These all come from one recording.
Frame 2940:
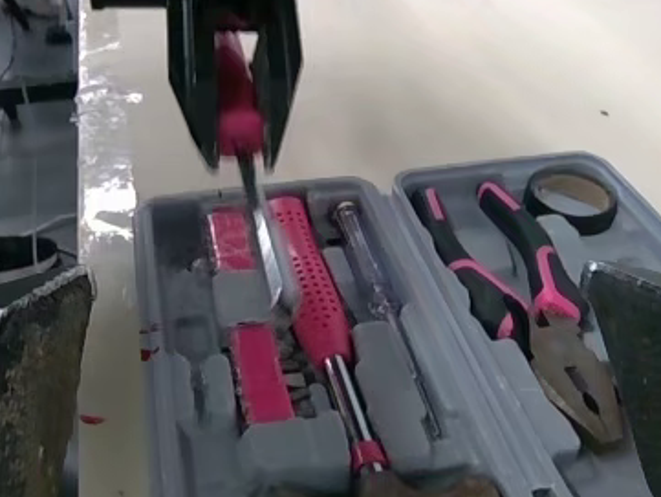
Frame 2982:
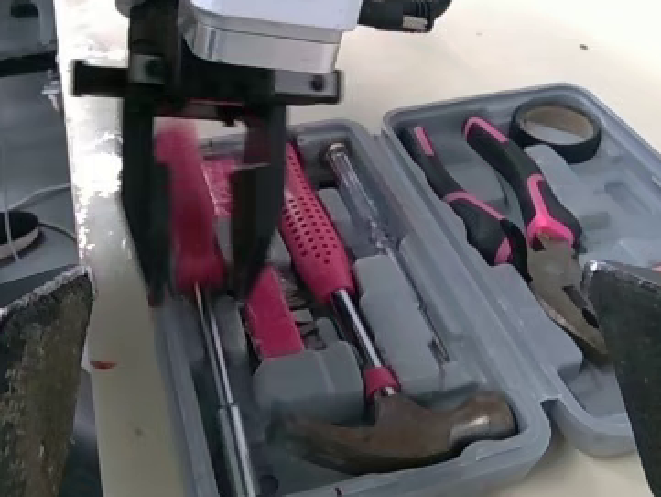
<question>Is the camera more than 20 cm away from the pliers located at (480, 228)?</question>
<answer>yes</answer>
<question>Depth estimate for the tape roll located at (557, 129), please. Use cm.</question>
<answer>About 36.6 cm from the camera.</answer>
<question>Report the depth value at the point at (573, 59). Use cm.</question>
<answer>44.2 cm.</answer>
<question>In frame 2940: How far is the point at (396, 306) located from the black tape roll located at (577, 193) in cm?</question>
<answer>approx 12.4 cm</answer>
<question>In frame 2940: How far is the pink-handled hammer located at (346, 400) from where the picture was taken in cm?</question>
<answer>Approximately 26.1 cm.</answer>
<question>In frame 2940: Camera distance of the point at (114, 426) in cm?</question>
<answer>Around 26.4 cm.</answer>
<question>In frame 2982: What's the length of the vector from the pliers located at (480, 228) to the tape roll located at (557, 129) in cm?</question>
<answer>It comes to 9.2 cm.</answer>
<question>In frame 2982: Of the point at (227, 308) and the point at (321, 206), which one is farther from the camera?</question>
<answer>The point at (321, 206), I'd say.</answer>
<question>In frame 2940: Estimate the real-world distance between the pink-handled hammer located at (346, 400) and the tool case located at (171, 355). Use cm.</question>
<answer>7.0 cm or so.</answer>
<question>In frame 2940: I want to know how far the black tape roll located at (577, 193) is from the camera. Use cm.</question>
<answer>It's 36.4 cm away.</answer>
